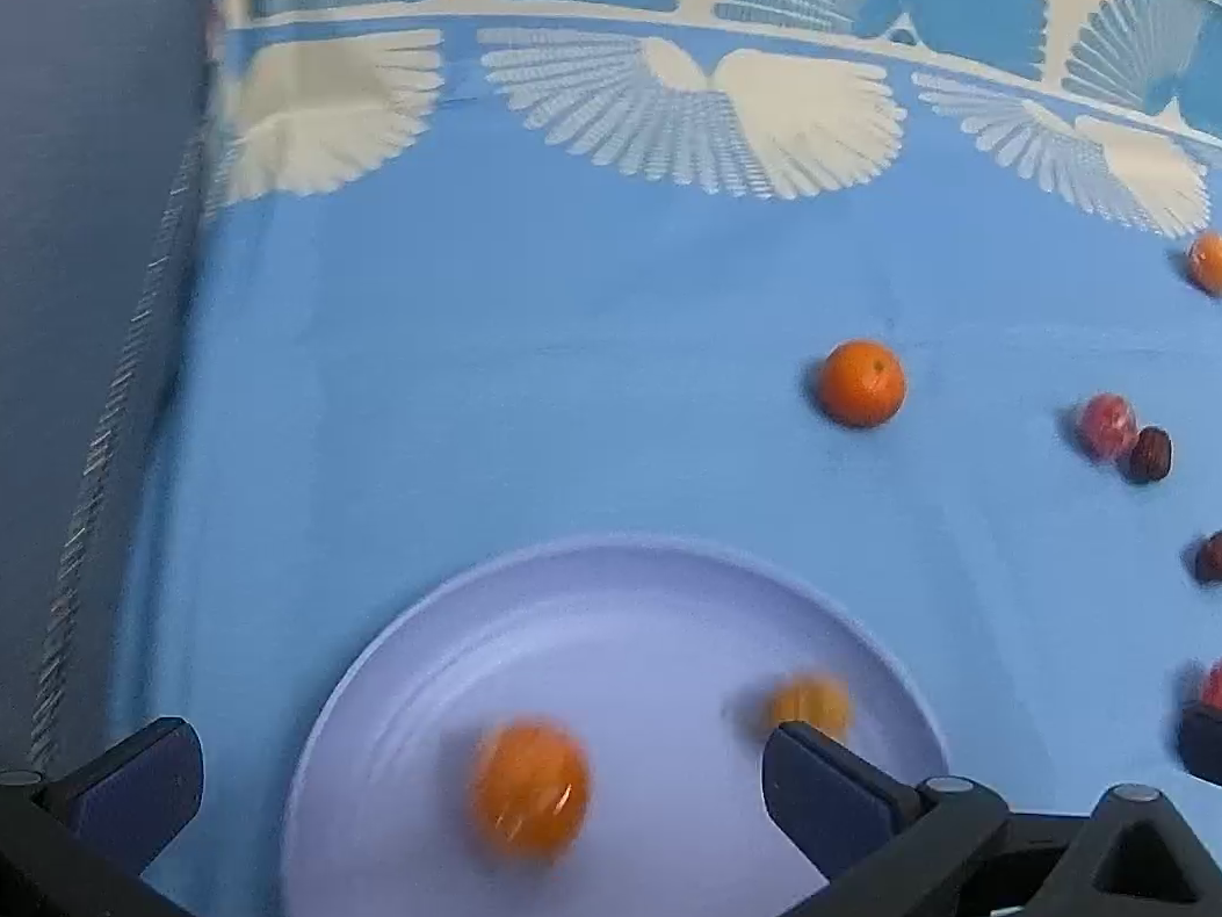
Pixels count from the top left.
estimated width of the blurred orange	4 cm
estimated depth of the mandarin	34 cm
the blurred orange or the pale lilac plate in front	the blurred orange
